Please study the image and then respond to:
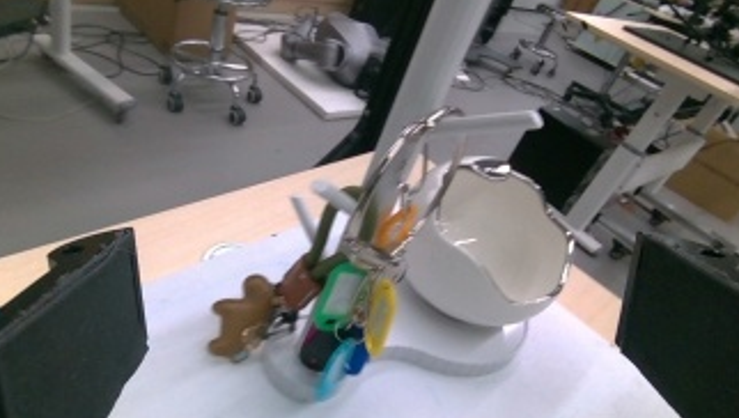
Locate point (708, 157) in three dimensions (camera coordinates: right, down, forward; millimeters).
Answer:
(1739, -265, 2708)

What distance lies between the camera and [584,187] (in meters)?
2.00

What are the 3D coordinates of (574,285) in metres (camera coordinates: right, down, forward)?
(0.220, 0.083, 0.552)

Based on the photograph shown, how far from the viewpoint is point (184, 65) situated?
5.875ft

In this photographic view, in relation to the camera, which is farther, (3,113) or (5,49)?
(5,49)

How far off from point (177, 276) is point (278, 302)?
87 mm

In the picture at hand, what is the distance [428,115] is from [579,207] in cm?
194.0

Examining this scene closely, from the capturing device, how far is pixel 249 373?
30.6cm

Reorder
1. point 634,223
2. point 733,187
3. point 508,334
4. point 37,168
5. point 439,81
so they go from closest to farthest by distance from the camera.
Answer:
1. point 439,81
2. point 508,334
3. point 37,168
4. point 634,223
5. point 733,187

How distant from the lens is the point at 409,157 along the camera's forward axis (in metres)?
0.23

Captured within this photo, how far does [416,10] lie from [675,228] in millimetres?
1784

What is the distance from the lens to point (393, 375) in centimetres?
34.7

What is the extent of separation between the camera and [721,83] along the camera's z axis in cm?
163.0

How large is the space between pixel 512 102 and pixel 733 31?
4.394ft

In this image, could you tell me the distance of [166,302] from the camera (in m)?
0.32

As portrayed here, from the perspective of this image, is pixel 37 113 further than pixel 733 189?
No

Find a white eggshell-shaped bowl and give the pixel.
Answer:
[487, 258]

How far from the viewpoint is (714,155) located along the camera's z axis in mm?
2692
